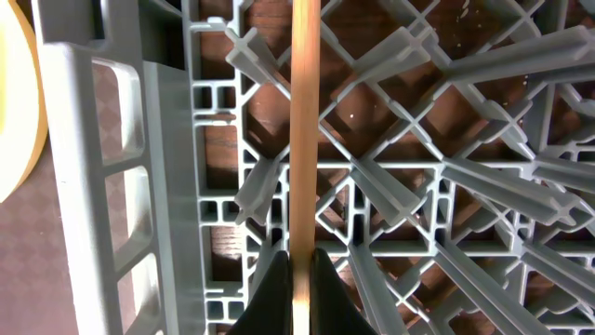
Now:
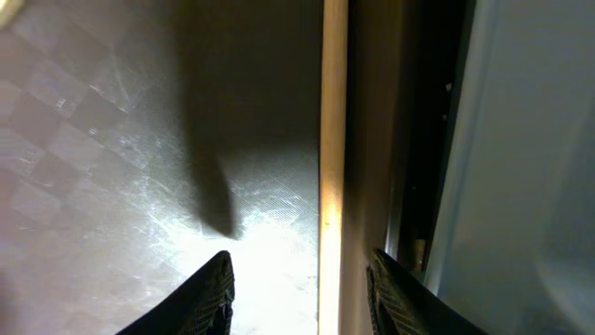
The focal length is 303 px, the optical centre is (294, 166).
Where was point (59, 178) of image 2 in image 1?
[24, 253]
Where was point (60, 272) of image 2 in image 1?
[17, 301]
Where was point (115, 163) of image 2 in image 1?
[50, 247]
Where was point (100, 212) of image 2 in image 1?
[41, 270]
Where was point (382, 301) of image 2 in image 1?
on the gripper
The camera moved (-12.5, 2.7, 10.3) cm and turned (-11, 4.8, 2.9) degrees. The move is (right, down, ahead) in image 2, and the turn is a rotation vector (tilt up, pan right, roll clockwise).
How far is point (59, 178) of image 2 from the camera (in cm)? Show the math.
In image 1: (24, 253)
Lens distortion: small
Corrected for the turn = (24, 253) rotated by (11, -4.8, -2.9) degrees = (-9, 212)
Disparity in x = -9 - 59 = -68 px
Pixels from centre = -9 - 294 = -303 px
Depth = (focal length × move right - pixels from centre × move ahead) / disparity = (303 × (-12.5) - (-303) × 10.3) / (-68) = (-3787.5 - (-3120.9)) / (-68) = -666.6 / (-68) = 9.8 cm
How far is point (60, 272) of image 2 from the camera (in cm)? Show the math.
In image 1: (17, 301)
Lens distortion: small
Corrected for the turn = (17, 301) rotated by (11, -4.8, -2.9) degrees = (-5, 258)
Disparity in x = -5 - 60 = -65 px
Pixels from centre = -5 - 294 = -299 px
Depth = (focal length × move right - pixels from centre × move ahead) / disparity = (303 × (-12.5) - (-299) × 10.3) / (-65) = (-3787.5 - (-3079.7)) / (-65) = -707.8 / (-65) = 10.9 cm
